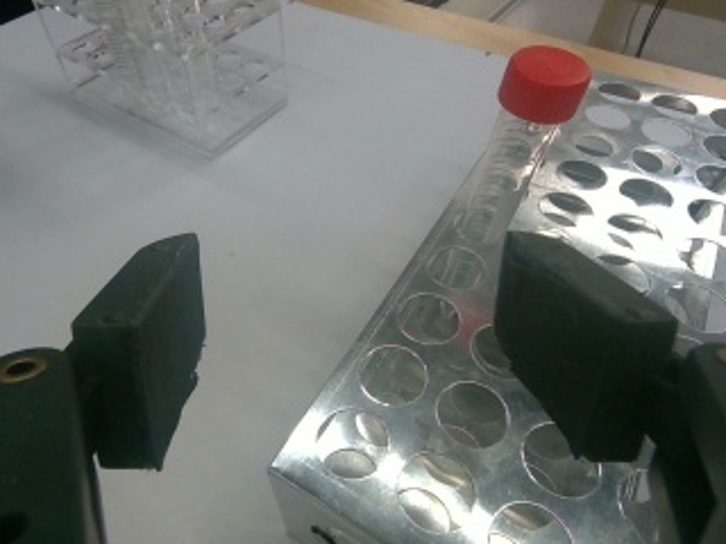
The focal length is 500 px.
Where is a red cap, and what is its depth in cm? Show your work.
Location: (547, 75)
Edges: (507, 72), (582, 97)
Size in the image = sqrt((582 - 507)**2 + (97 - 72)**2) = 79 px
Real size ~ 2.0 cm
Depth = focal length * real size / size in the image = 500 * 2.0 / 79 = 12.7 cm
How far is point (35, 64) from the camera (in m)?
0.41
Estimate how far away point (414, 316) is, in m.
0.15
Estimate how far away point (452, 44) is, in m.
0.41
